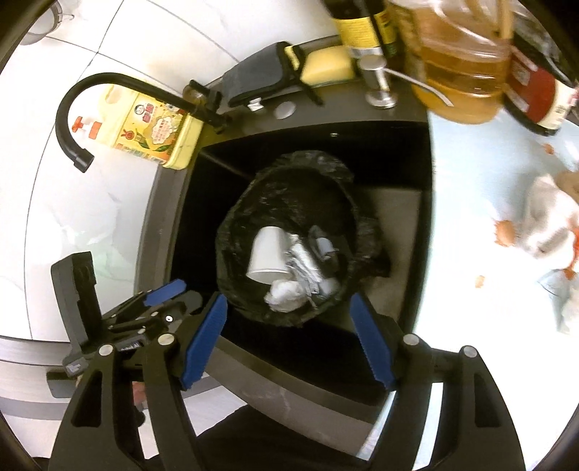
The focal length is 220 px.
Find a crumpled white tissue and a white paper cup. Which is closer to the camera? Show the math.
Crumpled white tissue: at (284, 297), depth ≈ 33.6 cm
White paper cup: at (268, 254), depth ≈ 37.3 cm
Comparison: 33.6 < 37.3
Closer: crumpled white tissue
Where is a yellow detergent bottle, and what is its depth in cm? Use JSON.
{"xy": [152, 127], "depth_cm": 30.9}
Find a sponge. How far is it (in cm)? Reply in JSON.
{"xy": [326, 65], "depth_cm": 22.2}
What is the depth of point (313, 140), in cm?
28.5
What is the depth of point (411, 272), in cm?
32.2
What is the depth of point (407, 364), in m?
0.061
